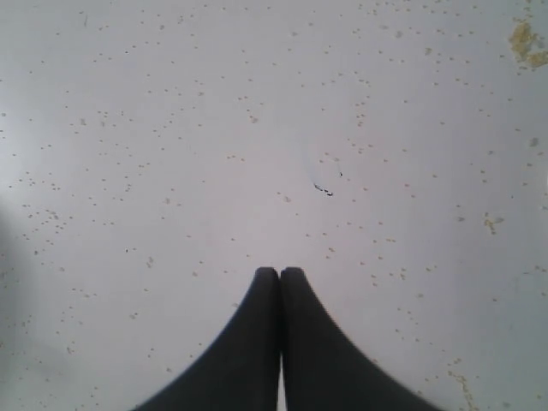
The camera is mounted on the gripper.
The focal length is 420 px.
please estimate depth for the spot at <361, 142>
In mm, please. Return JSON.

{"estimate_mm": 290}

Depth estimate for the spot at <95, 151>, please. In mm, please. Return JSON.

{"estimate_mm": 360}

Is it more than 150 mm from the camera to the spot at <461, 51>? Return JSON.

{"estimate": true}

Depth reading at the spot at <121, 135>? In mm, please. Return JSON.

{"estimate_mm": 353}

What is the range offset of the spot at <68, 224> behind the spot at <348, 92>? In mm, please. Return JSON.

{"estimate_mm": 64}

What's the distance from my viewpoint to the spot at <73, 342>? In mm, please. Return JSON.

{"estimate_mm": 349}

